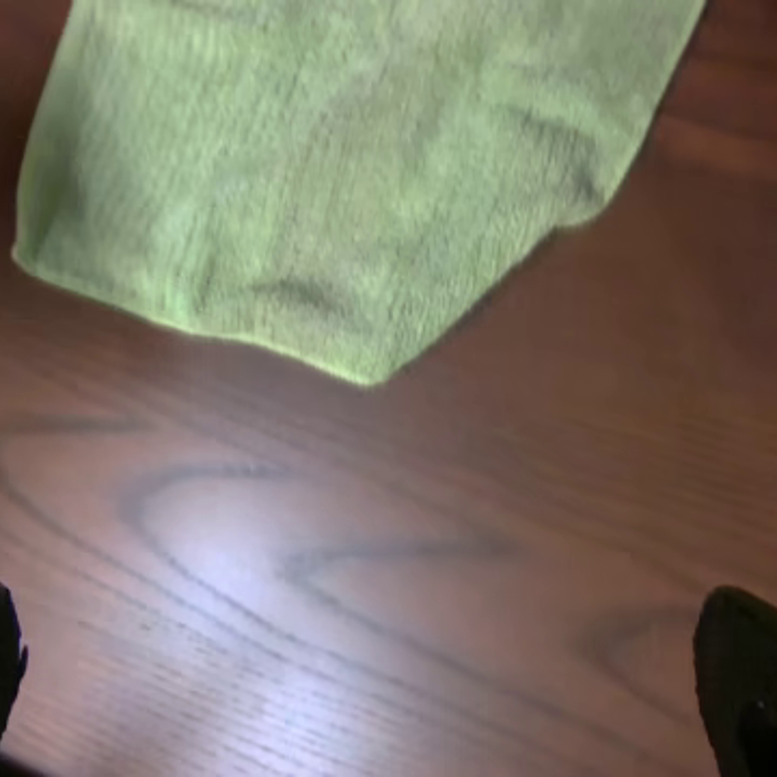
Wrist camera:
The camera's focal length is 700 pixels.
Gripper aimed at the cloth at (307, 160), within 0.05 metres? yes
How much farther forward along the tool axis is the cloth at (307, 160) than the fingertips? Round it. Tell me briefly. Still 0.28 metres.
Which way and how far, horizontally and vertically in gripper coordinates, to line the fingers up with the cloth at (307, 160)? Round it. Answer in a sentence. The gripper should go 0.02 metres to the left and 0.03 metres up.
